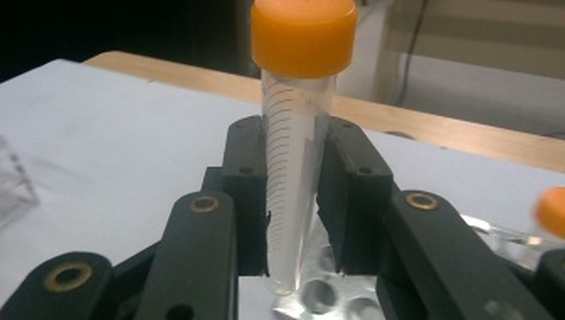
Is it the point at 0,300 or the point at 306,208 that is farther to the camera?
the point at 0,300

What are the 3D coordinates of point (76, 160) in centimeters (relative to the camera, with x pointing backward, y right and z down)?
(-37.6, -21.8, 0.1)

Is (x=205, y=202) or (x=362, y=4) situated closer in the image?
(x=205, y=202)

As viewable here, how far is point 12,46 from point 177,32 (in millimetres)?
604

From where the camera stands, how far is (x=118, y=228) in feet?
1.00

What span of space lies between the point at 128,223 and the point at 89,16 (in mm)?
1147

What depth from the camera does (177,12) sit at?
138.7 centimetres

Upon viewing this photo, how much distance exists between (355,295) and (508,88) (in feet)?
7.07

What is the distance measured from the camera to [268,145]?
0.09 metres

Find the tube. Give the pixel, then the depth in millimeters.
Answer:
(290, 202), 97 millimeters

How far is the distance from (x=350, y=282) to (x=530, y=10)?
1413 mm

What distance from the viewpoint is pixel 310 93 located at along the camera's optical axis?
0.241 feet

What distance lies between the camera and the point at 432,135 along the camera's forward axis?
0.45m

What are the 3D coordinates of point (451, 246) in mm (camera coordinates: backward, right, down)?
(-62, 28, 14)

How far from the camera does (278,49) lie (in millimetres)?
66

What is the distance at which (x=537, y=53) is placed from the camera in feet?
4.20

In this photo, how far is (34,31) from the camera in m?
1.01

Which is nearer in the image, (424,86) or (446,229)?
(446,229)
